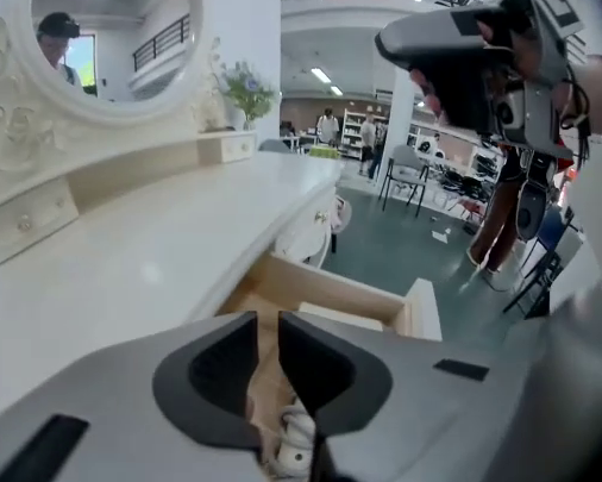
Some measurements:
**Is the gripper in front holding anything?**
No, it doesn't appear to be holding anything.

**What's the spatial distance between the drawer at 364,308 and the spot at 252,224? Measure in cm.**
18.9

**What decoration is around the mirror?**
There are raised, carved floral shapes around it.

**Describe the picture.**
A gripper with dark fingers is in front of a white vanity with an open drawer, in a large room with chairs, shelves and people in the background.

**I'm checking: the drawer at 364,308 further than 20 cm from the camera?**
Yes

